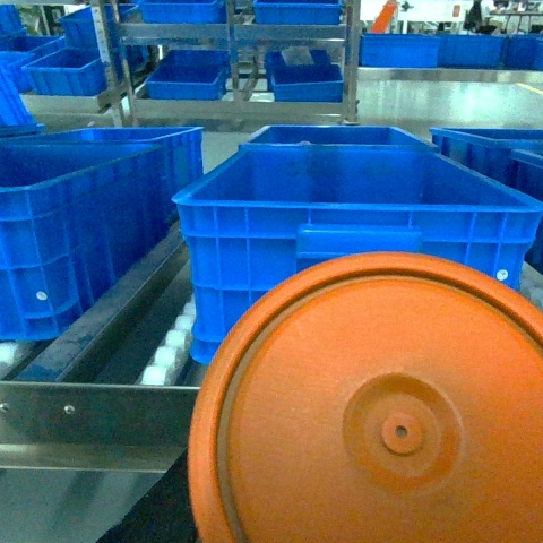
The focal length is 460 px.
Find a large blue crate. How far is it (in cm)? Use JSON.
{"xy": [234, 209], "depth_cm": 38.2}
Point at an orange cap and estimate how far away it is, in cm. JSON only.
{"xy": [393, 398], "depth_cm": 8.3}
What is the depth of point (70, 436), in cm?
40.5
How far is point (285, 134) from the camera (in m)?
1.22
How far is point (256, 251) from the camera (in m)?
0.40
